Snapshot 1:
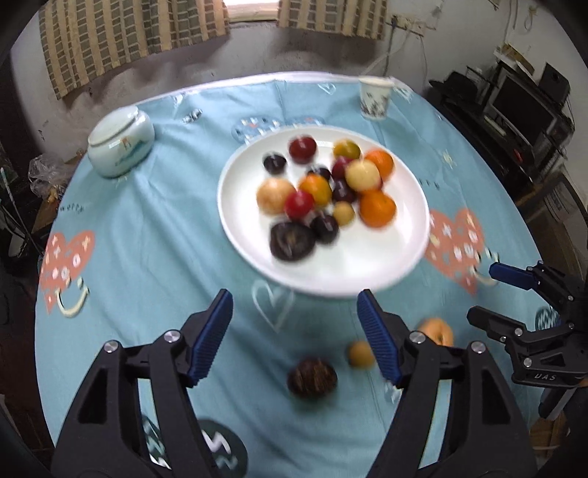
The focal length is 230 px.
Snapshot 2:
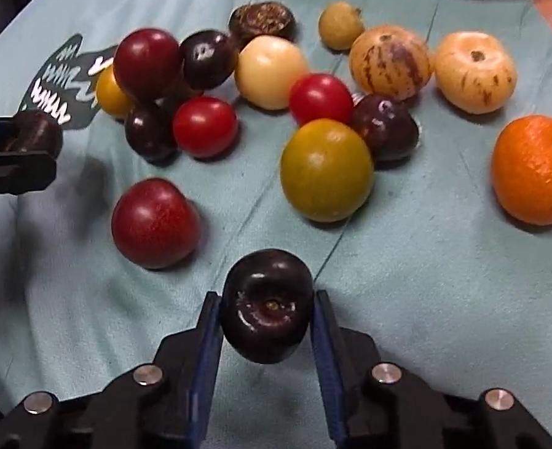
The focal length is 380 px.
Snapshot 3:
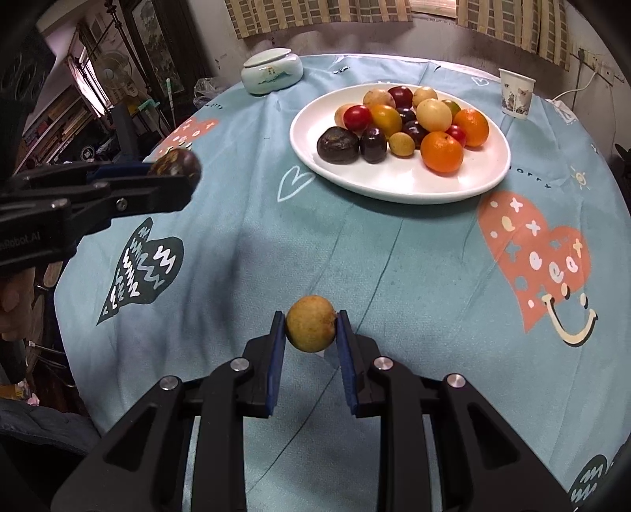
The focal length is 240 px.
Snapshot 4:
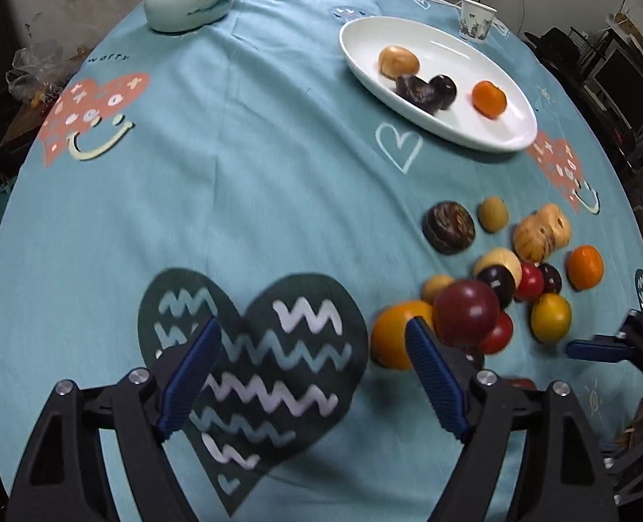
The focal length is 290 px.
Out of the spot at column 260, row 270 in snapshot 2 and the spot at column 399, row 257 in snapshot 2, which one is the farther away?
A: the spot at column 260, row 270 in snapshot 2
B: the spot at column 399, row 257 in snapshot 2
B
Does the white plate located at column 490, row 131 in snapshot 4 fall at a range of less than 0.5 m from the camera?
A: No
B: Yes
B
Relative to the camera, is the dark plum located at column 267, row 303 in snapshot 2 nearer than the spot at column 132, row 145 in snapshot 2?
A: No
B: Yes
B
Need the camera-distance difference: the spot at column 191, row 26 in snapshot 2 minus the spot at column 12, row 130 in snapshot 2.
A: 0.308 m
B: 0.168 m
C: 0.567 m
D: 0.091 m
D
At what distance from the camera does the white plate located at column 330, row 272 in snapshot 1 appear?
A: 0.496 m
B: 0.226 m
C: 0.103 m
B
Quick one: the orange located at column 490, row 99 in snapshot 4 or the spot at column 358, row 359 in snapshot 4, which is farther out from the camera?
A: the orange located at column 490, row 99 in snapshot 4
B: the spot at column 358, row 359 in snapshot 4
A
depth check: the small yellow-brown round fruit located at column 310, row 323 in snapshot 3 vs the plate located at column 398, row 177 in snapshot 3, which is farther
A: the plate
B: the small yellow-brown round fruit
A
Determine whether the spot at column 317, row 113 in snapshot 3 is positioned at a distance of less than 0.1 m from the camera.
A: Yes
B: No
B
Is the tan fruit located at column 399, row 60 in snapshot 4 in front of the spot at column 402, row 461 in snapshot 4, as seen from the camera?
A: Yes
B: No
B
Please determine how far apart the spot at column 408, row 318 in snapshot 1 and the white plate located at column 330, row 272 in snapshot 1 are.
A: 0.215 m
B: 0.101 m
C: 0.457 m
B
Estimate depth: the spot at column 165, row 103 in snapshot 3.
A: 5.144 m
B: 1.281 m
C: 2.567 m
B
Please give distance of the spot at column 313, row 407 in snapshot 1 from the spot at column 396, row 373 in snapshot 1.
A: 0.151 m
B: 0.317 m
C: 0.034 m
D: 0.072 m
A
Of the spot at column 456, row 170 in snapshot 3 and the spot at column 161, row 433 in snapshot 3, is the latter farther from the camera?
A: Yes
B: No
B
